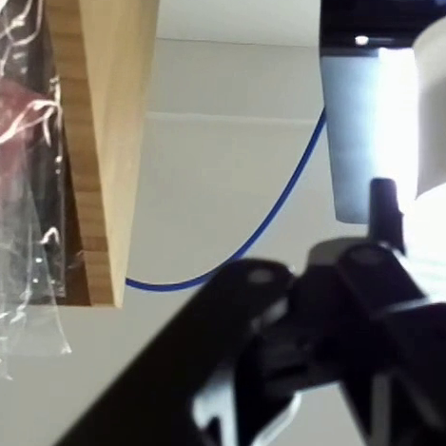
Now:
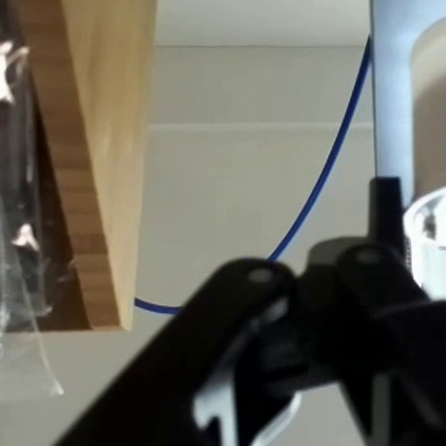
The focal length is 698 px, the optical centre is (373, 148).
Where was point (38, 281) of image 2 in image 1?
[59, 271]
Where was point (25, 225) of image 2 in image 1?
[51, 229]
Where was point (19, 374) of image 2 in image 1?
[39, 336]
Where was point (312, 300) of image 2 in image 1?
on the gripper
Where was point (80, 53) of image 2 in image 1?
[98, 114]
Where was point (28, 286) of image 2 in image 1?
[51, 275]
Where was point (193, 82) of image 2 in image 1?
[184, 74]
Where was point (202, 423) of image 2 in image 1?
on the gripper
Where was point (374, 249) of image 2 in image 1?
on the gripper
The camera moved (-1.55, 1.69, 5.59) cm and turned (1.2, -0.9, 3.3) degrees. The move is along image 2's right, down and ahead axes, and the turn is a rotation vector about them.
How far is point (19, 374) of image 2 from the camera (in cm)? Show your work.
Same point in image 1: (39, 336)
Lens distortion: small
Without the rotation = (39, 336) rotated by (-1.2, 0.9, -3.3) degrees = (62, 369)
Shift in x = 62 - 19 = 43 px
Pixels from centre = 62 - 373 = -311 px
Depth = (focal length * move right - pixels from centre * move ahead) / shift = (698 * (-1.55) - (-311) * 5.59) / 43 = (-1081.9 - (-1738.49)) / 43 = 656.59 / 43 = 15.3 cm
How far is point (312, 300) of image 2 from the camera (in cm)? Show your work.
Same point in image 1: it moves with the camera, so can't triangulate
Estimated depth ≈ 11.9 cm
